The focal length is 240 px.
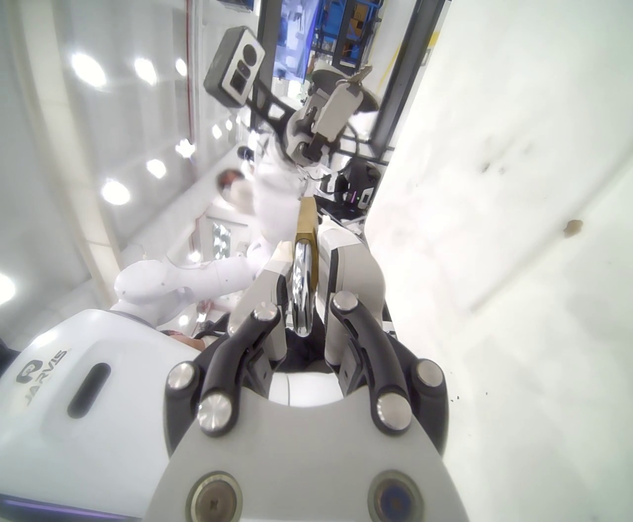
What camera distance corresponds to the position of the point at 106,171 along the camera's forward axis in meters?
3.452

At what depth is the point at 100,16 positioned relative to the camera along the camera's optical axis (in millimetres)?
2655

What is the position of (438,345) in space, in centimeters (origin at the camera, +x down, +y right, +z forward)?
(10.8, 14.3, 27.0)

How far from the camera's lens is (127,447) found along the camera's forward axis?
260 millimetres

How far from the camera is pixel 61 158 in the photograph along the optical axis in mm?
2921

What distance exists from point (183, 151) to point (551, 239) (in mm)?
5886

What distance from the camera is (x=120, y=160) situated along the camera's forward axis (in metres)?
3.632

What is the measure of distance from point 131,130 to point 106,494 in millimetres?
4886

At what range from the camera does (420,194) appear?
0.374 meters

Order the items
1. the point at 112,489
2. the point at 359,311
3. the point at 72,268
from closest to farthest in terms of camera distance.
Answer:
the point at 359,311, the point at 112,489, the point at 72,268

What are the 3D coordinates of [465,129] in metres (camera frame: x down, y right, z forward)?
(-0.152, 0.189, 0.289)

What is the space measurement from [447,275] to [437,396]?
247 mm

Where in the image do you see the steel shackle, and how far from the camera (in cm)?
(300, 287), 11.3 cm

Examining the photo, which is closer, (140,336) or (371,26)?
(140,336)

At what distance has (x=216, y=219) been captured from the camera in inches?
222.40

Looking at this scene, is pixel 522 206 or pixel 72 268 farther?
pixel 72 268

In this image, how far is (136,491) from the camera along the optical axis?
0.807ft

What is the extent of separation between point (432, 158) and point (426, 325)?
24.3cm
